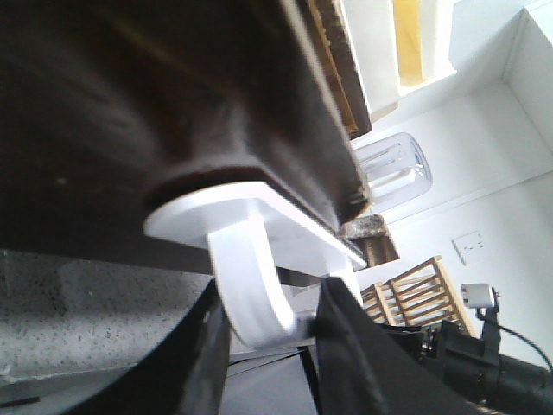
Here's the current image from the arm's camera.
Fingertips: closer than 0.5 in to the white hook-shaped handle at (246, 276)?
No
